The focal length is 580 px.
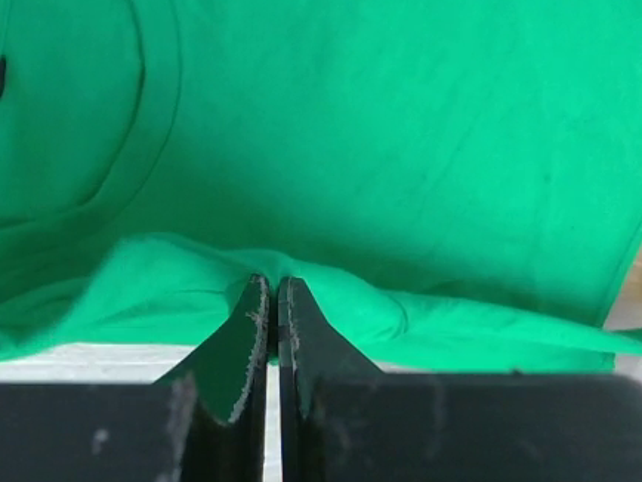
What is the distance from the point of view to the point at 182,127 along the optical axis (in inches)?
10.97

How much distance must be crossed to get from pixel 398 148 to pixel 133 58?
6.87 inches

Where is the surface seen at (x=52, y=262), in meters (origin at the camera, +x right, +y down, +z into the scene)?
(-0.123, 0.010, 0.261)

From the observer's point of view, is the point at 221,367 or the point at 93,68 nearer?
the point at 221,367

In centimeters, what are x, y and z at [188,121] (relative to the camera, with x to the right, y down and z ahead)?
(-6.5, -5.8, 28.0)

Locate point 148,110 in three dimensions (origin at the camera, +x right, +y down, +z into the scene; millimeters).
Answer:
(-81, -61, 265)

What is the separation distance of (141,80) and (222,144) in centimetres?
5.3

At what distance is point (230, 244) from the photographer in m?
0.318

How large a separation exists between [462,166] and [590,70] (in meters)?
0.144

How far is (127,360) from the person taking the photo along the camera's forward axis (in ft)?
1.006

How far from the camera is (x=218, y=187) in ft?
0.988

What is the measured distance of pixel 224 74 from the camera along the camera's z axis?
0.923 feet

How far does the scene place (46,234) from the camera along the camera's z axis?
0.255 m

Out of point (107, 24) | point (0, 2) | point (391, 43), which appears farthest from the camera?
point (391, 43)

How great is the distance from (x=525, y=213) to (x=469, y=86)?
0.131 m

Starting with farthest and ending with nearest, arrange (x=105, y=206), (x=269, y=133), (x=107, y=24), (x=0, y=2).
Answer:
(x=269, y=133)
(x=105, y=206)
(x=107, y=24)
(x=0, y=2)

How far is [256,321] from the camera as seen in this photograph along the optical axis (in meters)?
0.105

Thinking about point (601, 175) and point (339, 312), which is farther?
point (601, 175)

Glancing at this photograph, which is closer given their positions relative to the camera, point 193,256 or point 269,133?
point 193,256

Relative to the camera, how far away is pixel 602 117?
48.0cm

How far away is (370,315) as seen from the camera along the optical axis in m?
0.354

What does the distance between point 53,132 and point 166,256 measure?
7.3cm

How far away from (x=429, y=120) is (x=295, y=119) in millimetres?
101
